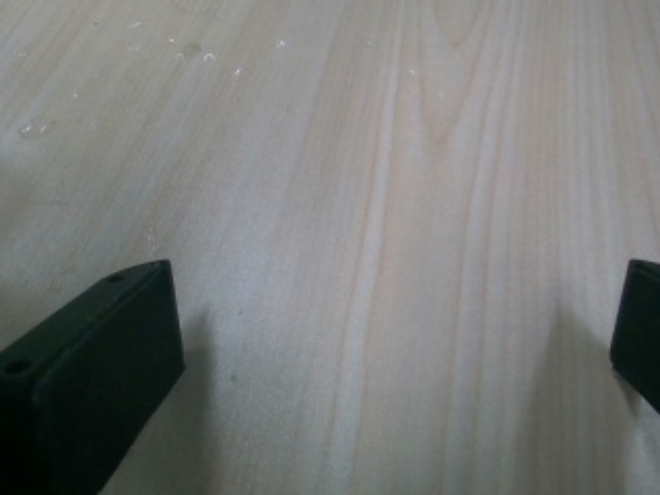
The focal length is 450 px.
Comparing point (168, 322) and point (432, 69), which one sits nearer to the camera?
point (168, 322)

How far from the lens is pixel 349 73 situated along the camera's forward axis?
0.135 meters

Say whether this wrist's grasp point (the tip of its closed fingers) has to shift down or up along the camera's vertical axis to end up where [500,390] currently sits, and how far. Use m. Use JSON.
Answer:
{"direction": "down", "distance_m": 0.022}

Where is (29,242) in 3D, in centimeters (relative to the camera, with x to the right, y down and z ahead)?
(-7.3, -0.1, 11.1)

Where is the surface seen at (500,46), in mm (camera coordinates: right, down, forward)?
(54, -64, 139)

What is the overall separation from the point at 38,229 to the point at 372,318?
0.278ft

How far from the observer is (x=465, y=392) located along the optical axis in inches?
3.62

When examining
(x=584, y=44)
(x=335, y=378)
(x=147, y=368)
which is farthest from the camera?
(x=584, y=44)

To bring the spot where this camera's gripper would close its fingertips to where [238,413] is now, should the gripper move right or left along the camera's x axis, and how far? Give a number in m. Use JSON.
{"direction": "left", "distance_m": 0.034}

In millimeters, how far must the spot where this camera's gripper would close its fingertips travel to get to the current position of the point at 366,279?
11

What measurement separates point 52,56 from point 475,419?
158 mm

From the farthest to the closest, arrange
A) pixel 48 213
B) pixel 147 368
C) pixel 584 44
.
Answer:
pixel 584 44
pixel 48 213
pixel 147 368

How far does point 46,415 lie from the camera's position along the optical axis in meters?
0.052

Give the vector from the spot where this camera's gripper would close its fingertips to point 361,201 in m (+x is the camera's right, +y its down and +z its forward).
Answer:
(-0.007, -0.019, 0.001)

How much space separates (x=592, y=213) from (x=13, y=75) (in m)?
0.170

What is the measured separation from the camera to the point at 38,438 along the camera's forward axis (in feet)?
0.169

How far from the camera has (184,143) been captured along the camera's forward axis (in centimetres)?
12.4

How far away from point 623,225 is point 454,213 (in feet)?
0.140

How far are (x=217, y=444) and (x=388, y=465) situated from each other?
0.034 meters

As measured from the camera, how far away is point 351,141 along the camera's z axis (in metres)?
0.123

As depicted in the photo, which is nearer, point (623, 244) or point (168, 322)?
point (168, 322)

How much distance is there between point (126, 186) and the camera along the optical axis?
0.388ft

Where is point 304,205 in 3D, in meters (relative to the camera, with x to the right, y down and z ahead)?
(-0.006, -0.011, 0.114)

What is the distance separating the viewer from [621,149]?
0.119m

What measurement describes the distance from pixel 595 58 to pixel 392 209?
0.282 feet

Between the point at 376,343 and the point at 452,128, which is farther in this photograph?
the point at 452,128

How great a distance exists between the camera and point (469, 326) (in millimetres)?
98
